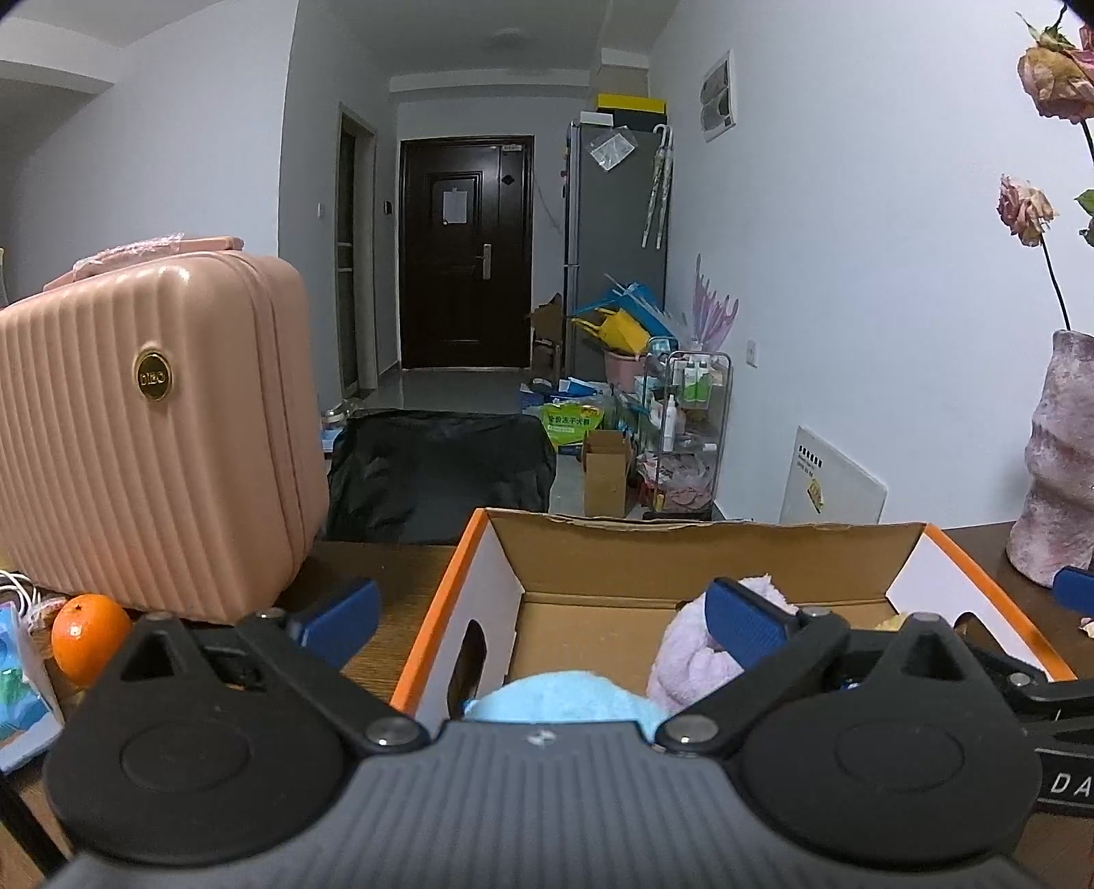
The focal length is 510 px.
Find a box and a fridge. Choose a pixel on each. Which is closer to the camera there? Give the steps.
Box: pixel (606, 452), depth ≈ 199.6 cm
Fridge: pixel (606, 205), depth ≈ 252.5 cm
Comparison: 199.6 < 252.5
Closer to the camera: box
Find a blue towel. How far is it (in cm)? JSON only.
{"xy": [575, 695], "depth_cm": 17.9}
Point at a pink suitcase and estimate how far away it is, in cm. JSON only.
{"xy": [165, 476], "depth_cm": 22.9}
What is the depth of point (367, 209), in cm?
337.1
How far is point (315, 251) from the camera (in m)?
2.567
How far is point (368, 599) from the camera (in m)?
0.128
